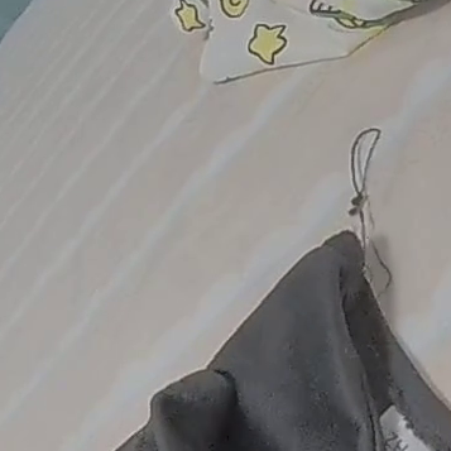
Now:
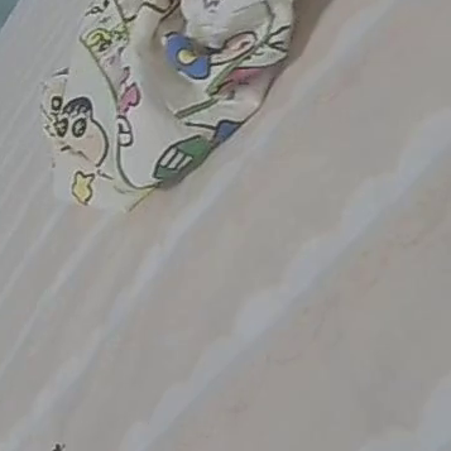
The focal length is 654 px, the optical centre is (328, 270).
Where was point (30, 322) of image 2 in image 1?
[166, 220]
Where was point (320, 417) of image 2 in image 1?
out of view
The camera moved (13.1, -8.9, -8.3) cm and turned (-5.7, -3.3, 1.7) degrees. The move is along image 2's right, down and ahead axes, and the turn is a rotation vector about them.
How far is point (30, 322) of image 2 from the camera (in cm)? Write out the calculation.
In image 1: (166, 220)
Lens distortion: too large to triangulate
Depth ≈ 40.6 cm
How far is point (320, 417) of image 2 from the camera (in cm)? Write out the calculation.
In image 1: out of view, so can't triangulate
Depth ≈ 19.3 cm
